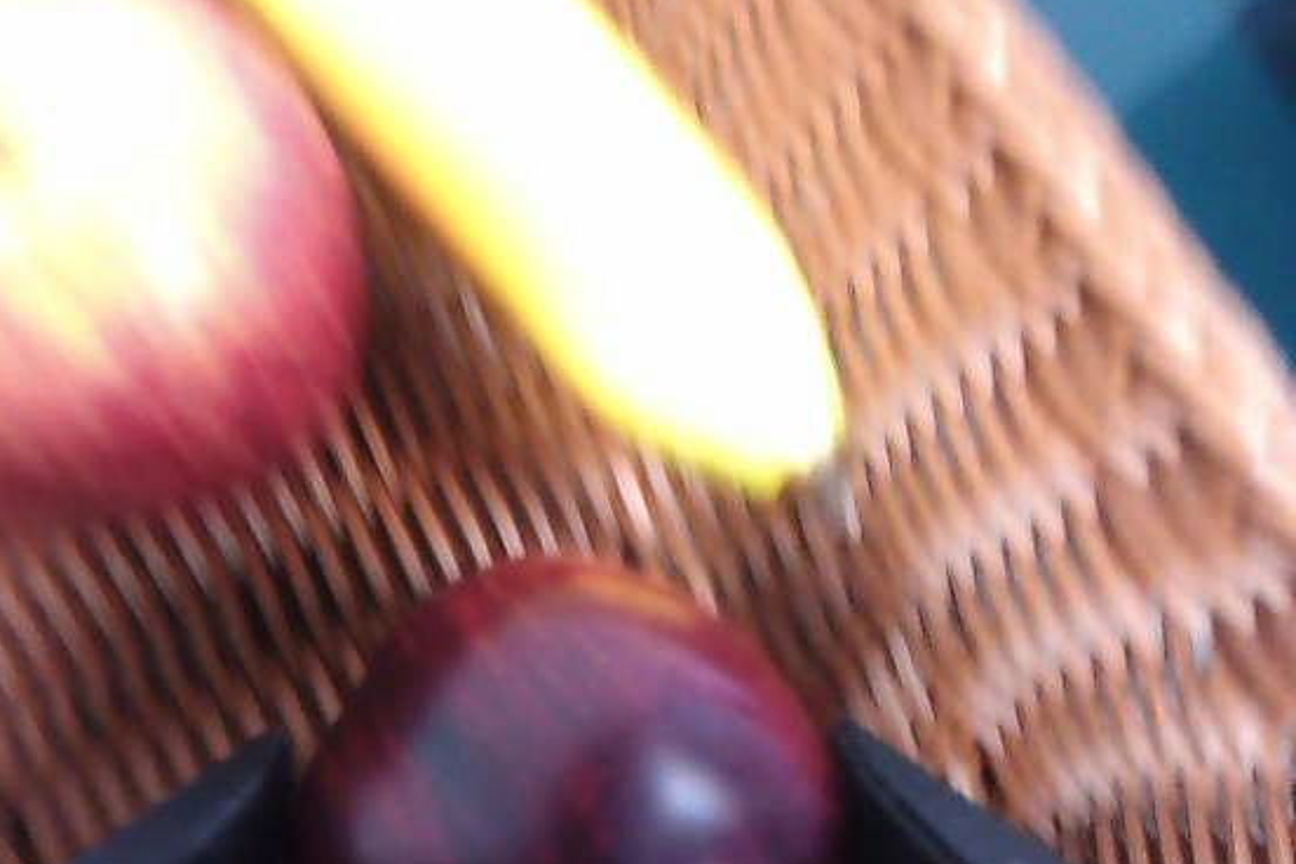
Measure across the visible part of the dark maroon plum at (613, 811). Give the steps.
Real span ≈ 5.2 cm
Edge pixels: (299, 811), (837, 811)
Span in pixels = 837 - 299 = 538 px
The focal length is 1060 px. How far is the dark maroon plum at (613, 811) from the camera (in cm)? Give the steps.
Depth = focal length × real span / span in pixels = 1060 × 5.2 / 538 = 10.2 cm
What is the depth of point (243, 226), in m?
0.11
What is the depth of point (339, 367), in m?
0.14
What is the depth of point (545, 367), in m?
0.17
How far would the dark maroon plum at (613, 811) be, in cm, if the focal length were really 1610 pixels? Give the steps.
Depth = focal length × real span / span in pixels = 1610 × 5.2 / 538 = 15.6 cm
